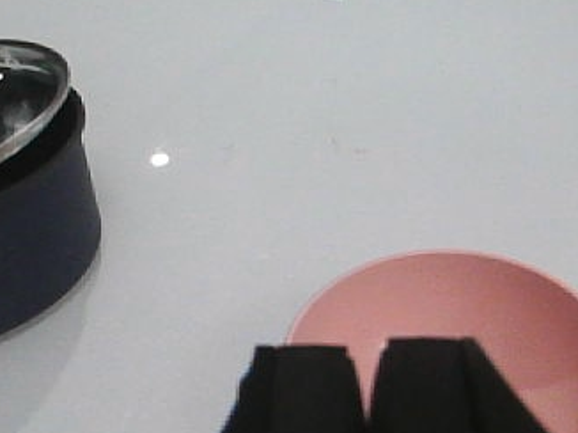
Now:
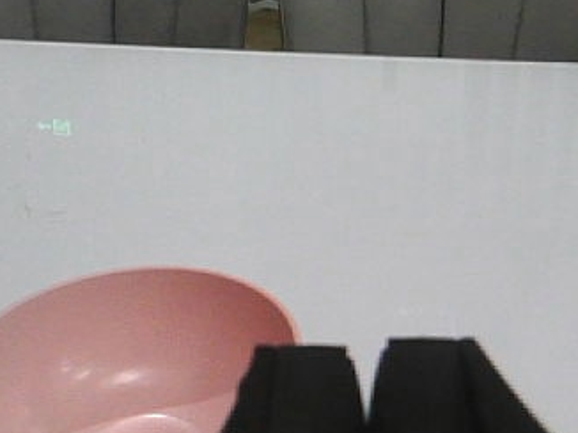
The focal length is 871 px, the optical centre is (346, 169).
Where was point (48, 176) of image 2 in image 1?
[351, 107]
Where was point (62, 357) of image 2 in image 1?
[375, 329]
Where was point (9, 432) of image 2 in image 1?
hidden
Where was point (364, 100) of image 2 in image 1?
out of view
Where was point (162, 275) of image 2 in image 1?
[472, 261]
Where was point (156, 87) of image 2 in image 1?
[453, 8]
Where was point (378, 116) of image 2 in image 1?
out of view
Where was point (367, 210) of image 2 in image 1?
out of view
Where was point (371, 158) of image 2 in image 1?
out of view
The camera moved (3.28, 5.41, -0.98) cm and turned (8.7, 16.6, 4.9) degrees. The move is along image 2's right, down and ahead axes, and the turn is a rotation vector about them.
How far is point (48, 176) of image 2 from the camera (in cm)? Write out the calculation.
Same point in image 1: (351, 107)
Lens distortion: small
With the camera's turn undone = (351, 107) rotated by (-8.7, -16.6, -4.9) degrees = (92, 251)
Disparity in y = 251 - 176 = 75 px
Pixels from centre = 251 - 169 = 82 px
Depth = (focal length · move down - pixels from centre · move ahead) / disparity = (871 · 5.41 - 82 · (-0.98)) / 75 = (4712.11 - (-80.36)) / 75 = 4792.47 / 75 = 63.9 cm
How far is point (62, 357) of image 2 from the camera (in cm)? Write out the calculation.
Same point in image 1: (375, 329)
Lens distortion: small
With the camera's turn undone = (375, 329) rotated by (-8.7, -16.6, -4.9) degrees = (134, 487)
Disparity in y = 487 - 357 = 130 px
Pixels from centre = 487 - 169 = 318 px
Depth = (focal length · move down - pixels from centre · move ahead) / disparity = (871 · 5.41 - 318 · (-0.98)) / 130 = (4712.11 - (-311.64)) / 130 = 5023.75 / 130 = 38.6 cm
